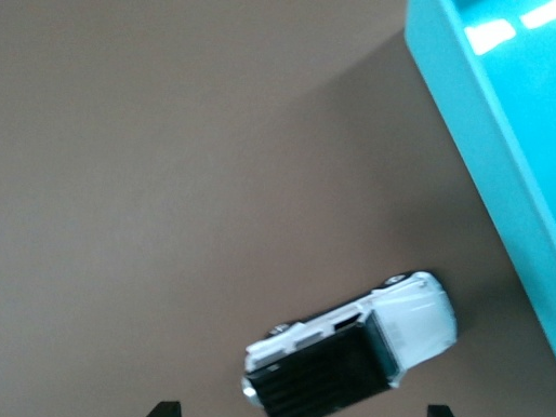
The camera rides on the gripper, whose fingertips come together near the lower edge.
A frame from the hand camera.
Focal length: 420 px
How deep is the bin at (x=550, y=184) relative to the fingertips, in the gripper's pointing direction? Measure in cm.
10.0cm from the fingertips.

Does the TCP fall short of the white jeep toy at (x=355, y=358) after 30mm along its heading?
yes

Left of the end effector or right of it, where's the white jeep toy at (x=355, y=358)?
Right.

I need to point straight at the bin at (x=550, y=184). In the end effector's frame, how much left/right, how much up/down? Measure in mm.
The gripper should go 142mm to the right and 96mm up.

